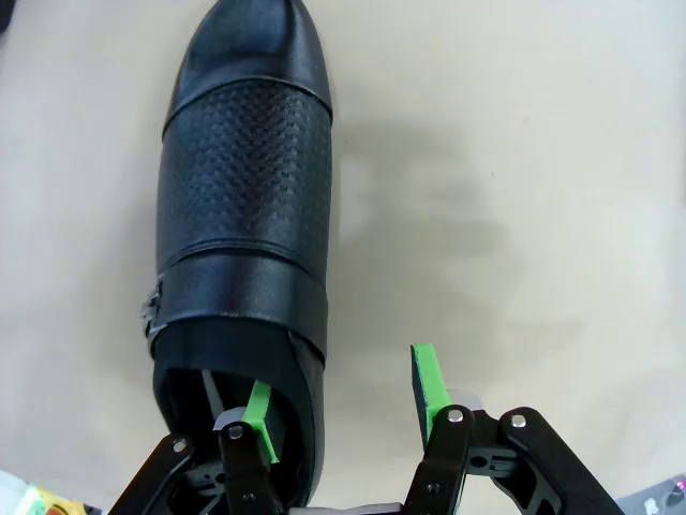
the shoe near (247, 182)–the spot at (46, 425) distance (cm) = 28.1
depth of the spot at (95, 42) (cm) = 17.6
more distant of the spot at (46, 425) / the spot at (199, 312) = spot at (46, 425)
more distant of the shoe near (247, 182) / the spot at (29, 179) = spot at (29, 179)
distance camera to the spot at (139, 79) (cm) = 18.5
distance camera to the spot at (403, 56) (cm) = 19.2
